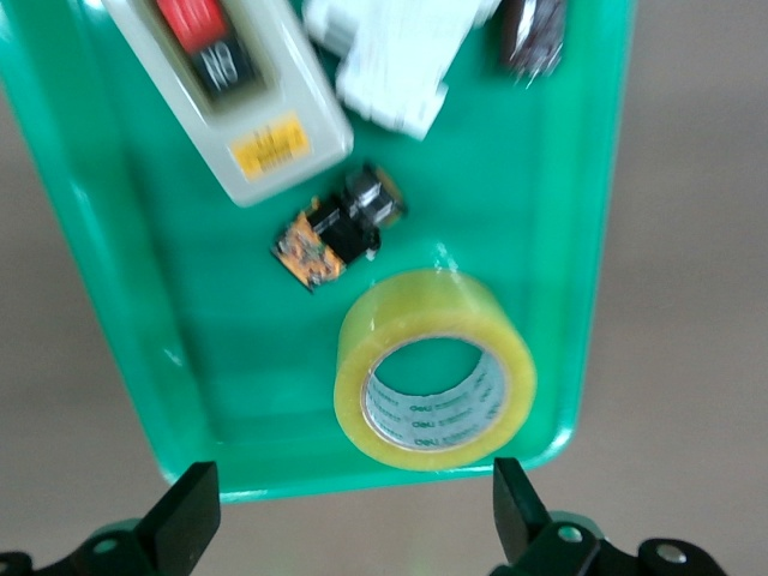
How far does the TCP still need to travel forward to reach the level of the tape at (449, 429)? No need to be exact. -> 12 cm in the pointing direction.
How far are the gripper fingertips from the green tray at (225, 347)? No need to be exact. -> Around 15 cm to the green tray at (225, 347).
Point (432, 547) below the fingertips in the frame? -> Yes.
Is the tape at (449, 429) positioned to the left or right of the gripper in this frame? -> The tape at (449, 429)? right.
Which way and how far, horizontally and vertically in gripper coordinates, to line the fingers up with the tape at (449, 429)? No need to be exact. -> Shift 5 cm to the right and 3 cm down.
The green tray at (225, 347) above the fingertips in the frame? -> Yes.
